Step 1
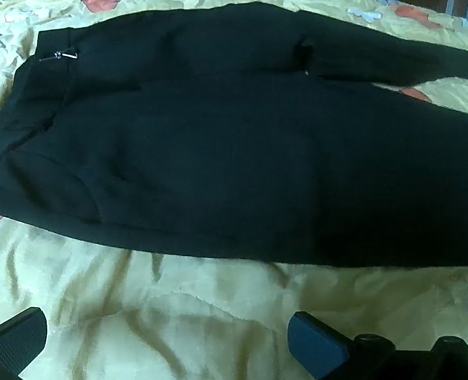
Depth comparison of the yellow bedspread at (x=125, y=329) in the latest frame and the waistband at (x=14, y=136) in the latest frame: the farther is the waistband.
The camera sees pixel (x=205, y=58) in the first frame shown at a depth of 32 cm.
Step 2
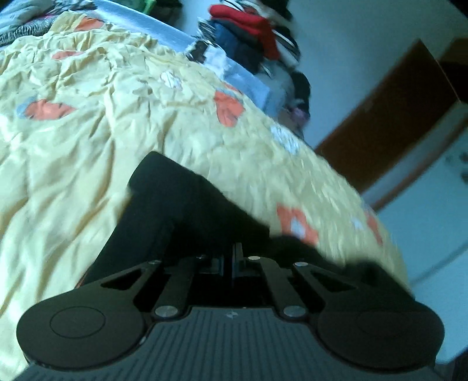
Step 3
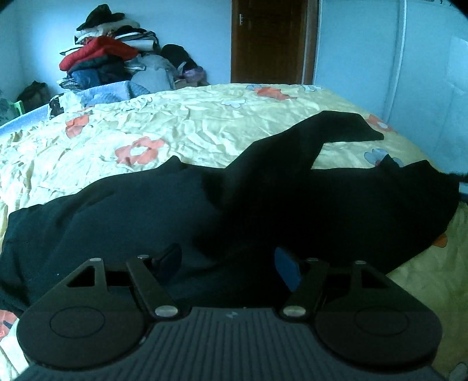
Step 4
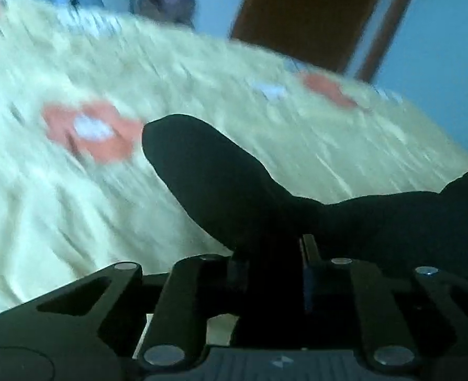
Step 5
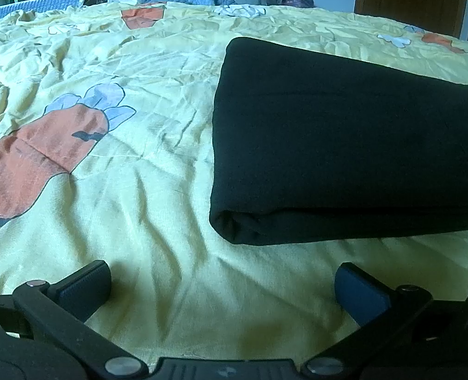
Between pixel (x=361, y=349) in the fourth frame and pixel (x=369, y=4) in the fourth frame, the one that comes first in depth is pixel (x=361, y=349) in the fourth frame.
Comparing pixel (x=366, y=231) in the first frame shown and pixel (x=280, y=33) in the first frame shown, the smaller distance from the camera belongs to pixel (x=366, y=231) in the first frame shown.
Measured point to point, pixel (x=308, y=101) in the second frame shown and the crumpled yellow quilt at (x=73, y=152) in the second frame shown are 226 cm apart.
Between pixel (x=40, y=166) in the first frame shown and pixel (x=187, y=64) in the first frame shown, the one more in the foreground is pixel (x=40, y=166) in the first frame shown.
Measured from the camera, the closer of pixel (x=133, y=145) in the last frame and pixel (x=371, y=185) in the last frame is pixel (x=371, y=185) in the last frame.
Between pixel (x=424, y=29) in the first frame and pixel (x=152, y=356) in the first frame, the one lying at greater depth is pixel (x=424, y=29) in the first frame.
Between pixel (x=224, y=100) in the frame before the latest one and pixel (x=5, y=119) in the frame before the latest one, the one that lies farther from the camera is pixel (x=224, y=100) in the frame before the latest one.
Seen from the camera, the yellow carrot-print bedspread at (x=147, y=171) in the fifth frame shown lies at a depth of 20 cm.
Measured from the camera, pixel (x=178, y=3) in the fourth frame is 200 cm away.
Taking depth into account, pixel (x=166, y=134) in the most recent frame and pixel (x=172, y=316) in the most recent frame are 14 cm apart.
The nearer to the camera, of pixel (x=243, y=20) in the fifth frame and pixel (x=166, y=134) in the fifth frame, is pixel (x=166, y=134) in the fifth frame.
